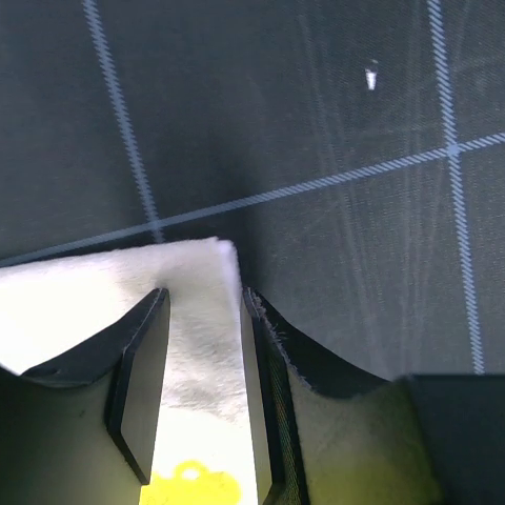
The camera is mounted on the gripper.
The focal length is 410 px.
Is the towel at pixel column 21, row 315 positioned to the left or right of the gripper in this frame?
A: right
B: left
B
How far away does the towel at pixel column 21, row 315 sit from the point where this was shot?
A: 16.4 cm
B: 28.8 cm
A
